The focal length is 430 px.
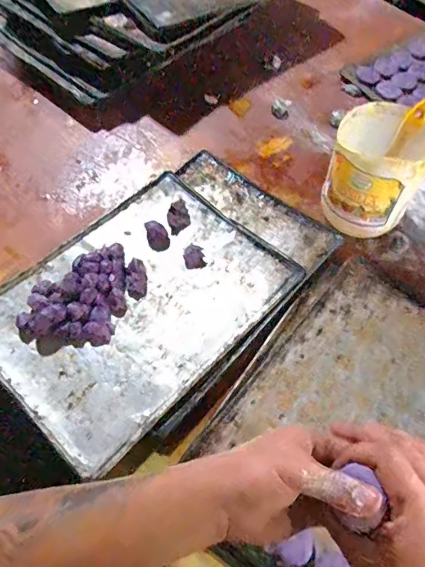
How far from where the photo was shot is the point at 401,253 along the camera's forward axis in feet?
2.355

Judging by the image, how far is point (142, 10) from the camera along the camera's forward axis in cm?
89.2

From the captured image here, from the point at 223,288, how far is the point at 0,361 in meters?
0.347

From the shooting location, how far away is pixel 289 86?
963mm

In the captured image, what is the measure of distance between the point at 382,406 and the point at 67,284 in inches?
20.08

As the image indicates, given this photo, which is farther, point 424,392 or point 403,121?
point 403,121

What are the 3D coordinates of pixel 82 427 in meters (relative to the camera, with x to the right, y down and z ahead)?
(-0.177, 0.196, 0.581)

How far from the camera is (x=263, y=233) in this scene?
758 millimetres

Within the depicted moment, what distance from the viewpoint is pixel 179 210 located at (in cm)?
76.6

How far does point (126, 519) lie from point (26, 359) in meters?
0.375

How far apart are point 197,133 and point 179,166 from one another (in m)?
0.098

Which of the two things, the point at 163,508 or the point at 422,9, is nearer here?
the point at 163,508

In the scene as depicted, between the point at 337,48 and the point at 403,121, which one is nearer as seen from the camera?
the point at 403,121

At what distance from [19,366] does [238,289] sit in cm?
34.5

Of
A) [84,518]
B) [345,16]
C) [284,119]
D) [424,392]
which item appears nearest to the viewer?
[84,518]

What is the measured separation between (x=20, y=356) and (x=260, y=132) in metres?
0.634

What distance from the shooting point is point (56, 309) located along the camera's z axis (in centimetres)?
65.8

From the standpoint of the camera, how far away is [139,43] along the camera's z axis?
2.869 feet

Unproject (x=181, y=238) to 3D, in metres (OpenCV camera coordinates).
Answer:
(-0.053, -0.075, 0.741)

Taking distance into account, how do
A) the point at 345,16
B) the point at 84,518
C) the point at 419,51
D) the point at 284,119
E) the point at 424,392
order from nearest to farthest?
the point at 84,518, the point at 424,392, the point at 284,119, the point at 419,51, the point at 345,16

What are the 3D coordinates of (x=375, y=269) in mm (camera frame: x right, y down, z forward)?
(266, -23, 694)

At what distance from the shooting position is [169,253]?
0.731m

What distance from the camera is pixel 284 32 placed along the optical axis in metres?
0.978
